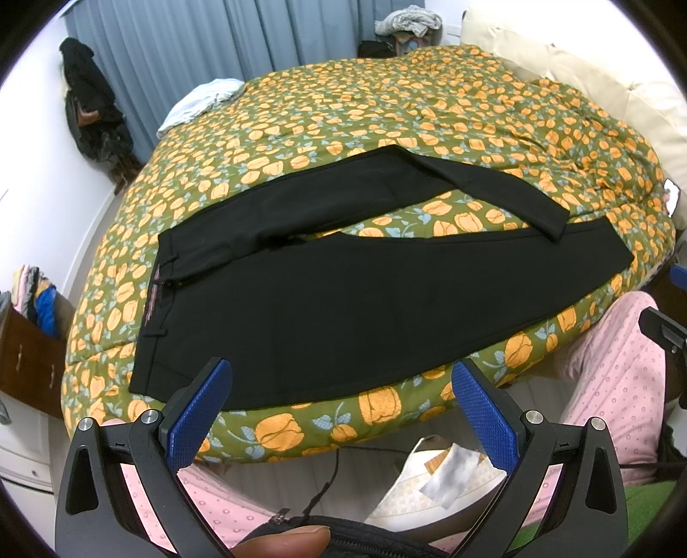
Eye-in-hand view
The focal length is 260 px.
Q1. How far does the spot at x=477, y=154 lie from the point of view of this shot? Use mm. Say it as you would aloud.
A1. five hundred twenty-six millimetres

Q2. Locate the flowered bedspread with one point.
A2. x=387, y=111

